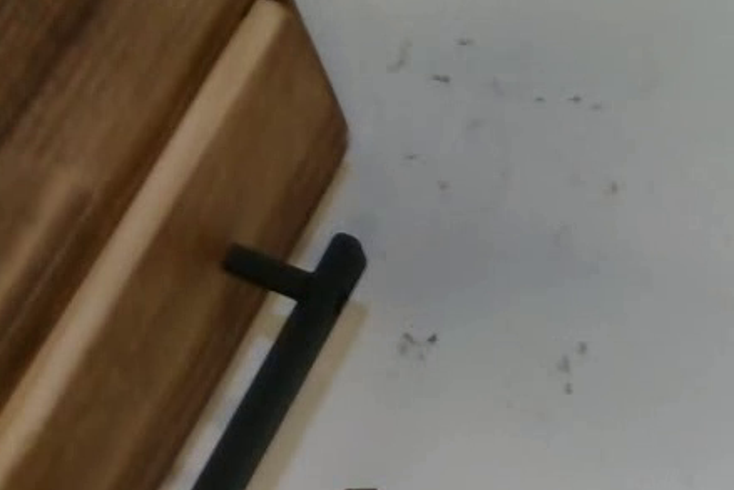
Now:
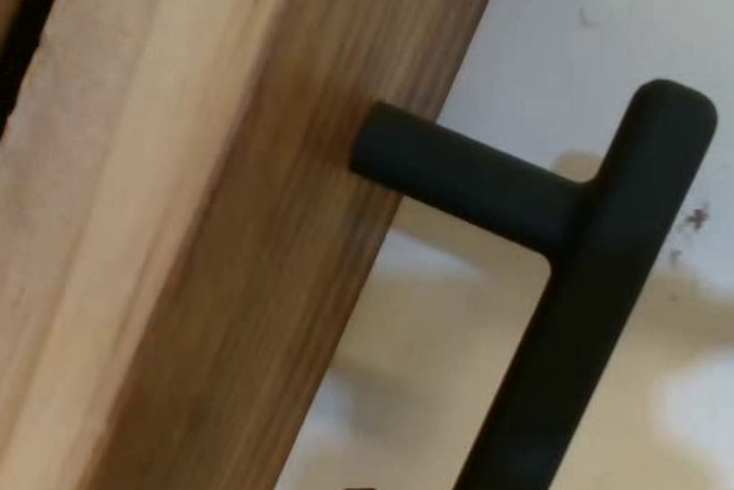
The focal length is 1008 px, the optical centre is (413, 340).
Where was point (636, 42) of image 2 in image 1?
[406, 263]
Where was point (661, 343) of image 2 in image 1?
[412, 396]
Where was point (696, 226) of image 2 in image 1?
[431, 342]
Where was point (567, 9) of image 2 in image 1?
[376, 249]
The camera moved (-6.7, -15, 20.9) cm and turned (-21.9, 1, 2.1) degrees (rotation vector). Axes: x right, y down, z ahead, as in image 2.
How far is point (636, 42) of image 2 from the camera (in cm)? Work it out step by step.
Match in image 1: (406, 263)
Lens distortion: small
Corrected for the turn = (406, 263) rotated by (21.9, -1, -2.1) degrees = (376, -157)
Parallax in x = 376 - 636 = -260 px
Pixels from centre = 376 - 413 = -37 px
Depth = (focal length × move right - pixels from centre × move ahead) / parallax = (1008 × (-6.7) - (-37) × 20.9) / (-260) = (-6753.6 - (-773.3)) / (-260) = -5980.3 / (-260) = 23.0 cm
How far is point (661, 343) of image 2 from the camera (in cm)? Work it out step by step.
Match in image 1: (412, 396)
Lens distortion: small
Corrected for the turn = (412, 396) rotated by (21.9, -1, -2.1) degrees = (388, -1)
Parallax in y = -1 - 343 = -344 px
Pixels from centre = -1 - 340 = -341 px
Depth = (focal length × move down - pixels from centre × move ahead) / parallax = (1008 × (-15) - (-341) × 20.9) / (-344) = (-15120 - (-7126.9)) / (-344) = -7993.1 / (-344) = 23.2 cm
